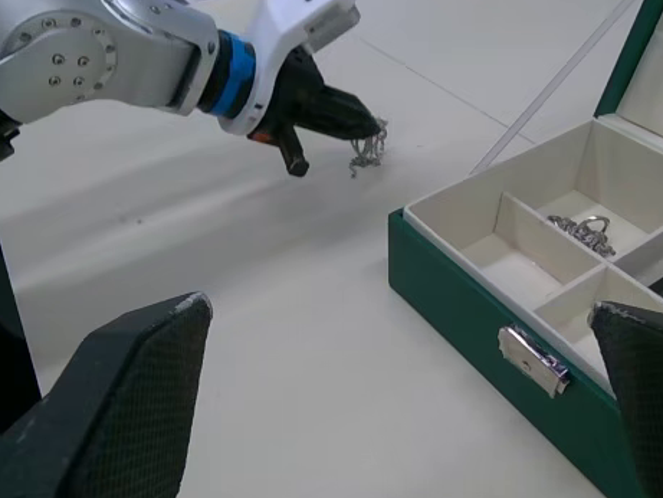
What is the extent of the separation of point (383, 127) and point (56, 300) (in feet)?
0.823

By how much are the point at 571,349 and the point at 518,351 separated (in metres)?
0.024

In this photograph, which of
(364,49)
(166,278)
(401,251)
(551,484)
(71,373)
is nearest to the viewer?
(71,373)

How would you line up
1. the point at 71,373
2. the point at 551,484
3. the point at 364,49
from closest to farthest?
1. the point at 71,373
2. the point at 551,484
3. the point at 364,49

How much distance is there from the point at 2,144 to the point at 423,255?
0.222 meters

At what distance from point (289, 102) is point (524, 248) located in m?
0.171

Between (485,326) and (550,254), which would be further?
(550,254)

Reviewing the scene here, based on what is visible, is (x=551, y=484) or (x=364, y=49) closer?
(x=551, y=484)

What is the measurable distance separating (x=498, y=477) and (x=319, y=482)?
3.26 inches

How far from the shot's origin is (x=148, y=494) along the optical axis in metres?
0.072

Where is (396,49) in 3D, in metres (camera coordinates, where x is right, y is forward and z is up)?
(0.068, 0.590, 0.207)

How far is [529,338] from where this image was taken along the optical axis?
0.782ft

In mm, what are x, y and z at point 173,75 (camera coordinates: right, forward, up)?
(-86, 313, 94)

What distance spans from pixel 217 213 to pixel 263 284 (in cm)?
8.4

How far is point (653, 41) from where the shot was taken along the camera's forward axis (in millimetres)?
337

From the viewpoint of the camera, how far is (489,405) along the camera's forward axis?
27.9 centimetres

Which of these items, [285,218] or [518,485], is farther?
[285,218]

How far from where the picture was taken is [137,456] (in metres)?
0.069

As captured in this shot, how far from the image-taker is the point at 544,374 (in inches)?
9.12

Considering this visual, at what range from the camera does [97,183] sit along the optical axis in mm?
453

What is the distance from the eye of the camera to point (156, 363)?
0.076 m

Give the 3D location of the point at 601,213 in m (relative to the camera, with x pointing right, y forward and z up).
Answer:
(0.184, 0.373, 0.024)

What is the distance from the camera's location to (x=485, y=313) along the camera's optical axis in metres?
0.265
